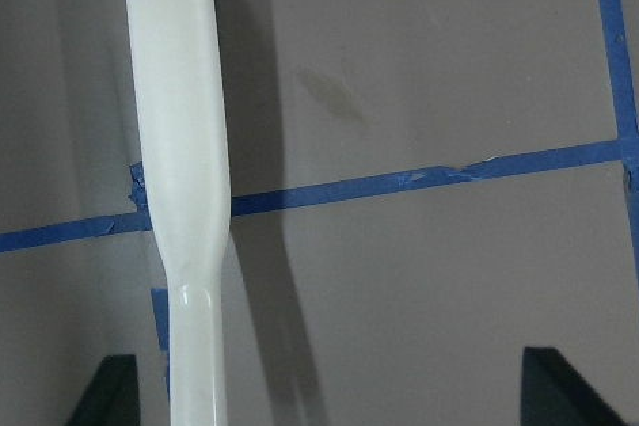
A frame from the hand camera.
Q1. right of the claw: the cream brush at (x=172, y=125)?
A1. No.

Q2. Tell me the up/down offset of the cream brush at (x=172, y=125) relative to the end effector's line of sight in the wrist image. In cm, please.
A2. 5.3 centimetres up.

Q3. fingertips to the cream brush at (x=172, y=125), forward component along the gripper's pointing direction only? In cm, please.
A3. 11.3 centimetres.

